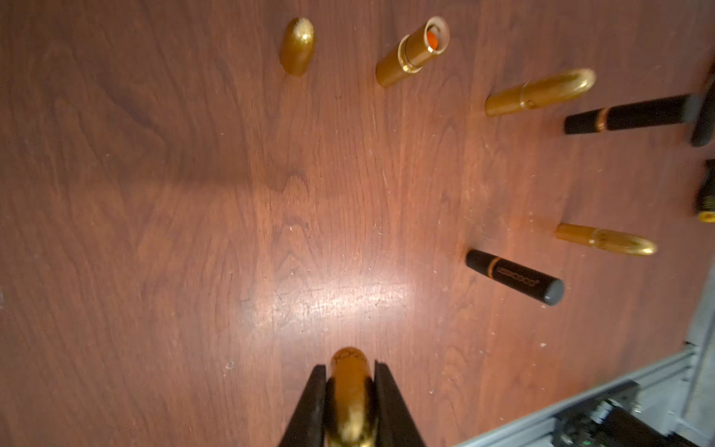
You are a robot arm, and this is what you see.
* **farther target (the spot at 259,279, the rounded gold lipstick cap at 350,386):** The spot at 259,279
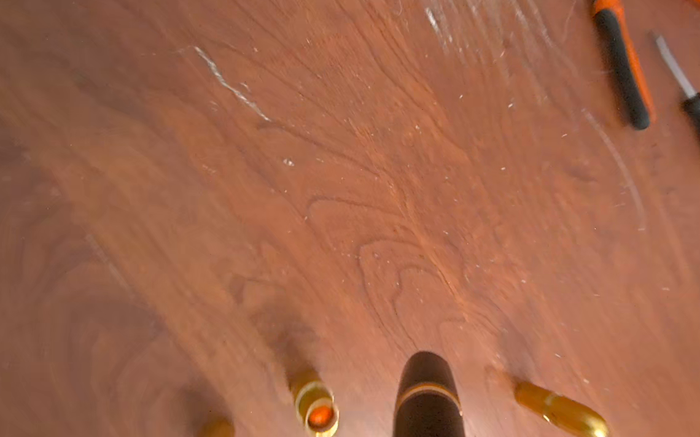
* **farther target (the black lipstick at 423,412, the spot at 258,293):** The spot at 258,293
